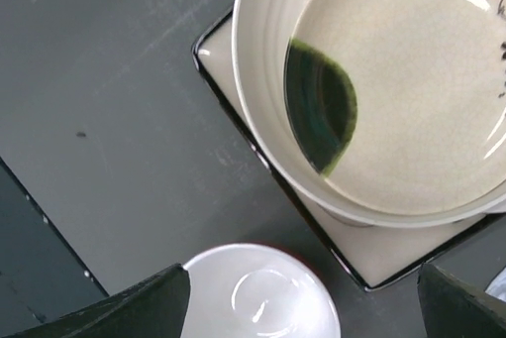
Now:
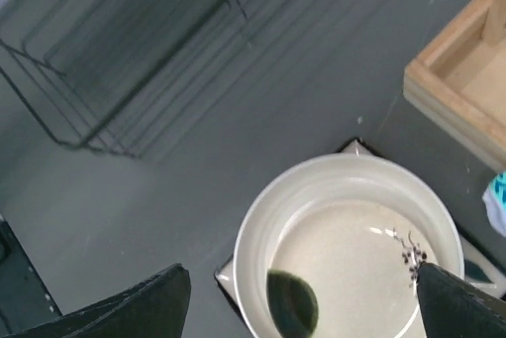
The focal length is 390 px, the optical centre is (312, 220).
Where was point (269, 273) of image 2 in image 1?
[292, 47]
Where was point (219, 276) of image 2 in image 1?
[201, 51]
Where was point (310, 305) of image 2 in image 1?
[346, 108]
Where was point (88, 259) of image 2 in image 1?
out of view
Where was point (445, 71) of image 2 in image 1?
out of view
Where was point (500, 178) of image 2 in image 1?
out of view
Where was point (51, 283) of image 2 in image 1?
out of view
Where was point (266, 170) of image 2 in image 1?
out of view
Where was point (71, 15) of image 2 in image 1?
out of view
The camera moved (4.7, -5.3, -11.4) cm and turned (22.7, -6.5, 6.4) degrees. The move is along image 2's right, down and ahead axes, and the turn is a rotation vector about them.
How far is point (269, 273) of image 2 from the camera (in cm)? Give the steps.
Match in image 1: (292, 47)
Lens distortion: small
With the camera's turn undone = (292, 47) rotated by (-22.7, 6.5, -6.4) degrees = (327, 212)
Parallax in y = 212 - 273 = -61 px
Pixels from centre = 212 - 220 = -8 px
Depth = (focal length * move down - pixels from centre * move ahead) / parallax = (390 * (-5.3) - (-8) * (-11.4)) / (-61) = (-2067 - 91.2) / (-61) = -2158.2 / (-61) = 35.4 cm
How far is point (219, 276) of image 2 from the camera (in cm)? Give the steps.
Match in image 1: (201, 51)
Lens distortion: small
With the camera's turn undone = (201, 51) rotated by (-22.7, 6.5, -6.4) degrees = (246, 226)
Parallax in y = 226 - 276 = -50 px
Pixels from centre = 226 - 220 = 6 px
Depth = (focal length * move down - pixels from centre * move ahead) / parallax = (390 * (-5.3) - 6 * (-11.4)) / (-50) = (-2067 - (-68.4)) / (-50) = -1998.6 / (-50) = 40.0 cm
